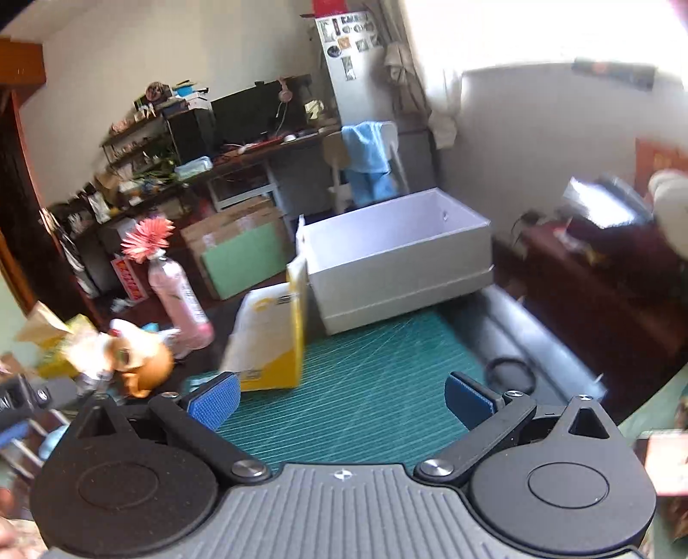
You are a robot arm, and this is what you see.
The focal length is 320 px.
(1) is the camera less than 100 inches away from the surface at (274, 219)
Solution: Yes.
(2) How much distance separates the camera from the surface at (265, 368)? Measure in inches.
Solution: The camera is 19.0 inches from the surface at (265, 368).
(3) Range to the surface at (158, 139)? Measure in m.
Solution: The camera is 1.768 meters from the surface at (158, 139).
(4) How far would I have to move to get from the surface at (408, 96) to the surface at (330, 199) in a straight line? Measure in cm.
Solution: Straight line: 110.9 centimeters.
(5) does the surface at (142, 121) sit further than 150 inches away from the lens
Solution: No.
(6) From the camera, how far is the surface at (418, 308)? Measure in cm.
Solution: Close to 51.0 centimeters.
